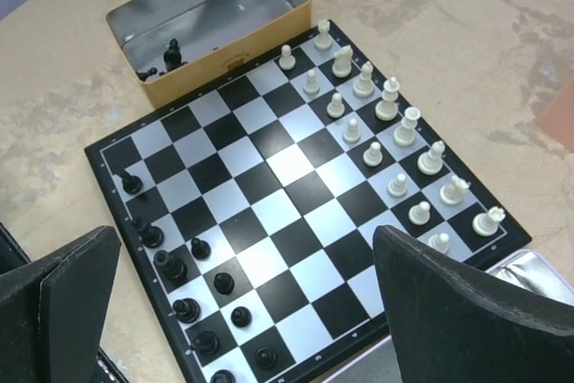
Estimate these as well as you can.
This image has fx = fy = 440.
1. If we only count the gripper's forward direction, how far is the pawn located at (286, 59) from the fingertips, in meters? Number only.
0.285
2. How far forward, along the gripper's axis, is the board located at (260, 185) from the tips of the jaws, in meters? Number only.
0.159
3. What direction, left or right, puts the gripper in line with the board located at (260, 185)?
right
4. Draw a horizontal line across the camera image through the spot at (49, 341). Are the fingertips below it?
no
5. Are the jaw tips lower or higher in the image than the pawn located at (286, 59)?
lower
